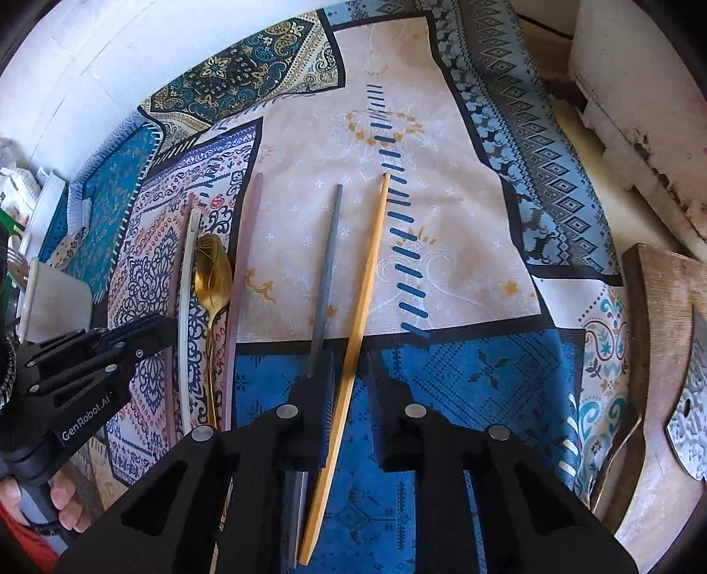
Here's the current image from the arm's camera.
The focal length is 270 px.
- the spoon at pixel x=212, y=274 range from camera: 15 centimeters
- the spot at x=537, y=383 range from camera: 10 centimeters
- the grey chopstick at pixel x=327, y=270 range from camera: 14 centimeters
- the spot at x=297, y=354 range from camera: 14 centimeters
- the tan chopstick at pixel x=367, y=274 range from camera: 14 centimeters
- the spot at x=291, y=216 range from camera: 16 centimeters
